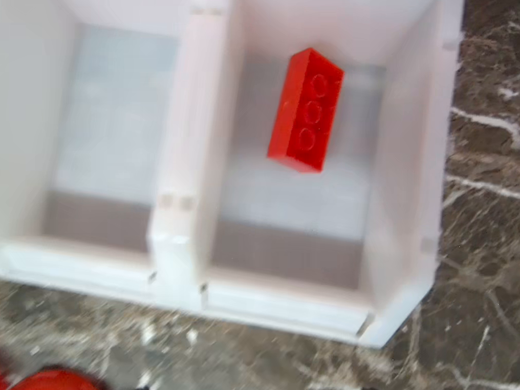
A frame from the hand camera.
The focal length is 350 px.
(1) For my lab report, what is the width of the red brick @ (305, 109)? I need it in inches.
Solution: 1.4
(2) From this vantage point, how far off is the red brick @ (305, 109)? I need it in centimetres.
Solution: 20.8
